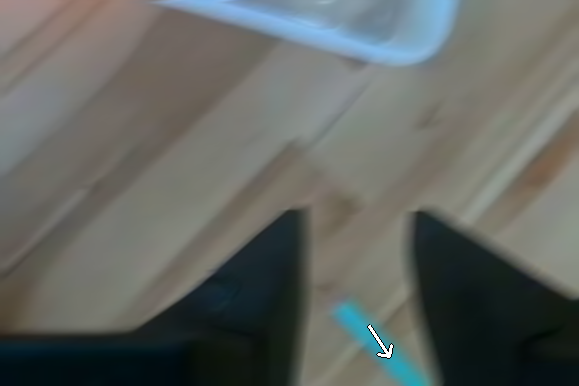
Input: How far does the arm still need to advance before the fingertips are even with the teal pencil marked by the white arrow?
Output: 8.7 centimetres
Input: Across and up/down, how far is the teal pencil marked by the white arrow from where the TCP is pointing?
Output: right 2.2 centimetres; down 11.1 centimetres
